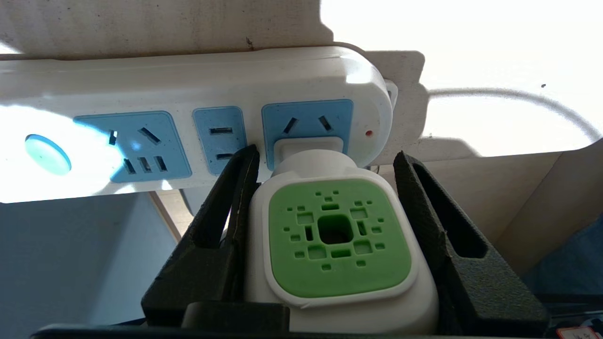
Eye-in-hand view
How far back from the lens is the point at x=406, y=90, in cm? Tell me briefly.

It's 14.4 cm away.

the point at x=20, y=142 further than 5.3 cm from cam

Yes

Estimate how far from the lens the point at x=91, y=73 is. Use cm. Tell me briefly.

Roughly 12.1 cm.

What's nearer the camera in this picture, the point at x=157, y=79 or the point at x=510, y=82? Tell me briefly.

Going with the point at x=157, y=79.

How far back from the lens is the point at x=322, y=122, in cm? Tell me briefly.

13.5 cm or so.

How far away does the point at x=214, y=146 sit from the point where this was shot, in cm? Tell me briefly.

13.9 cm, roughly.

